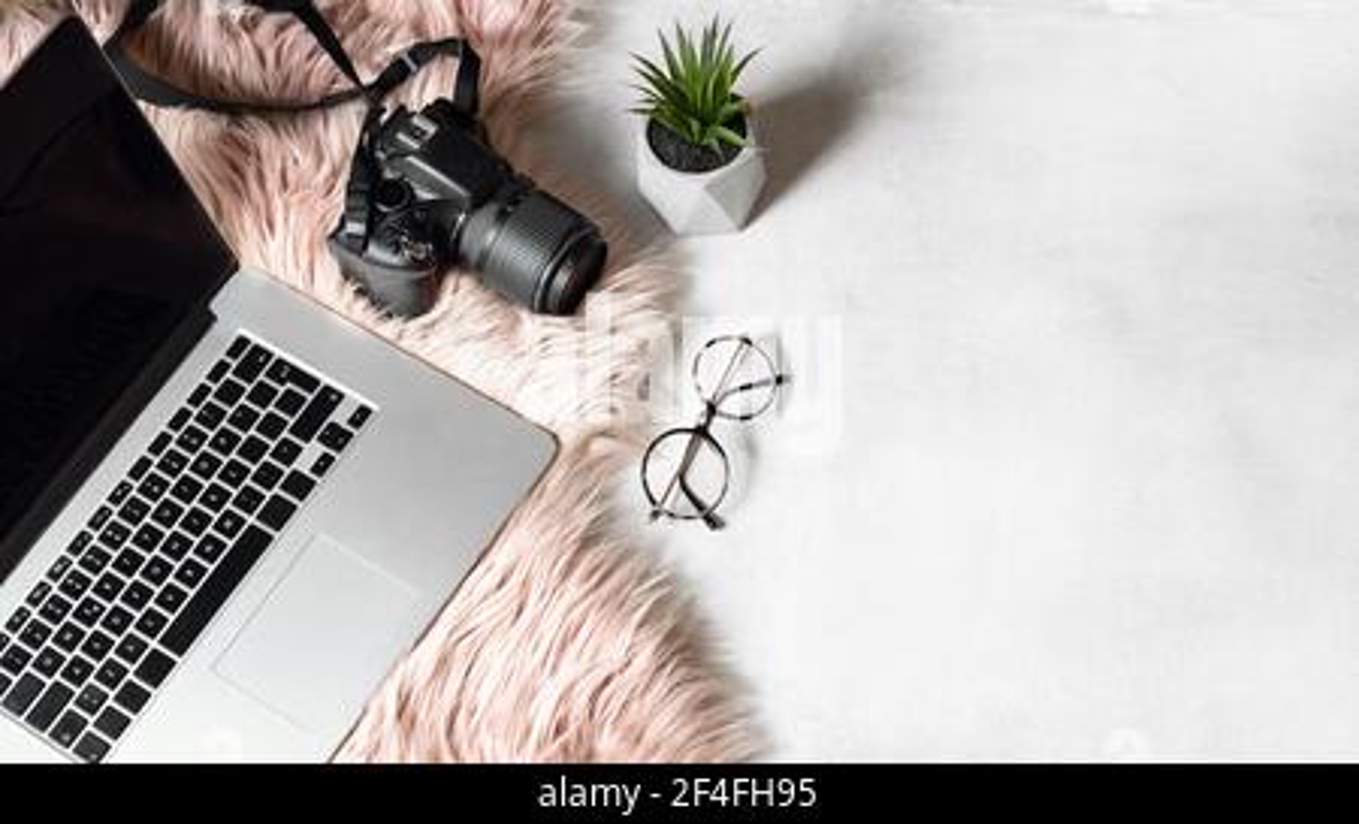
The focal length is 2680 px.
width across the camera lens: 0.07 m
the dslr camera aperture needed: 0.12 m
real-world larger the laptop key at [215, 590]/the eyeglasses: the eyeglasses
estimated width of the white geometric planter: 0.08 m
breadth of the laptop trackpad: 0.10 m
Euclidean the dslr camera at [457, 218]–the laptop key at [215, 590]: 0.27 m
